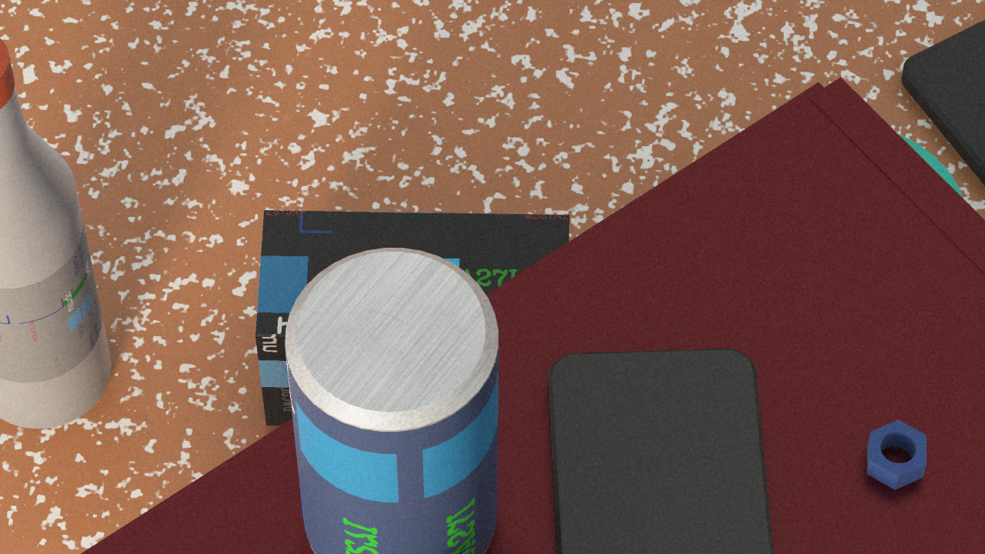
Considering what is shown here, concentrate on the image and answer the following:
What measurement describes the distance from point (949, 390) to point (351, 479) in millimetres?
234

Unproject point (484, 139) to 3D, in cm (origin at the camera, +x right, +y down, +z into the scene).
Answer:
(-0.4, -6.4, 142.3)

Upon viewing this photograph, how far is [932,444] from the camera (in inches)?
41.71

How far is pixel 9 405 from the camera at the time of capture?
1326 mm

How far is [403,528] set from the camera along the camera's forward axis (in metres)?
0.980

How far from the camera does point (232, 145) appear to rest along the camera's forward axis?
142.1cm

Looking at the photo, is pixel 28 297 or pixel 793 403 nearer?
pixel 793 403

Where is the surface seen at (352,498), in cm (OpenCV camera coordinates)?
(-4.4, 7.0, 96.9)

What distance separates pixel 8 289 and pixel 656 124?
1.112ft

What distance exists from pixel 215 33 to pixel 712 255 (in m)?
0.427

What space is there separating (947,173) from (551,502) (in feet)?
1.243

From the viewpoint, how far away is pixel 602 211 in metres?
1.402

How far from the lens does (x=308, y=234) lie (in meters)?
1.303

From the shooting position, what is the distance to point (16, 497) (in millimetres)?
1322

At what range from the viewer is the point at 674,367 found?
3.498ft

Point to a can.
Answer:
(395,405)

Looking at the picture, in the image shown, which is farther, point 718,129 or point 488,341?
point 718,129

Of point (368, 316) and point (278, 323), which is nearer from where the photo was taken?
point (368, 316)
